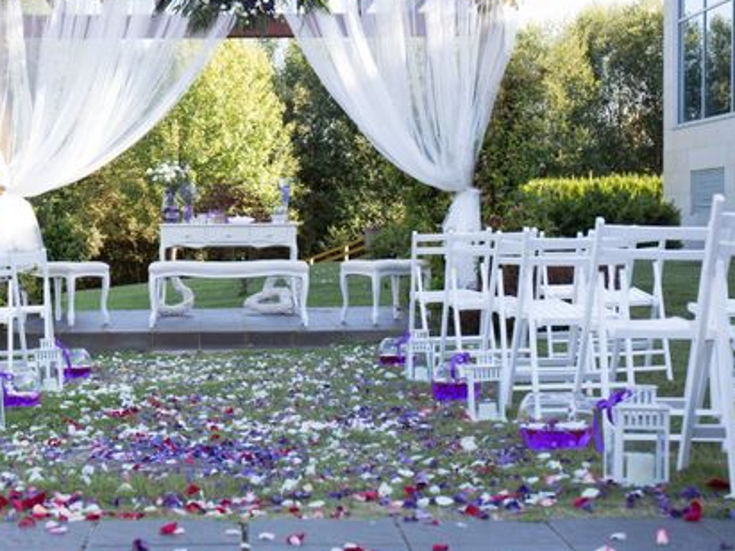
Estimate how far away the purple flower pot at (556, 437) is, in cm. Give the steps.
Edges: (521, 437), (592, 435)
Actual span ≈ 26.1 cm
Apparent span = √((592 - 521)² + (437 - 435)²) = 71 px
Focal length ≈ 1220 px
Distance from the camera = focal length × actual span / apparent span = 1220 × 26.1 / 71 = 448.5 cm
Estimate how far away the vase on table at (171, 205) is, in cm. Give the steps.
Edges: (171, 188), (171, 222)
Actual span ≈ 27.5 cm
Apparent span = 222 - 188 = 34 px
Distance from the camera = focal length × actual span / apparent span = 1220 × 27.5 / 34 = 986.8 cm
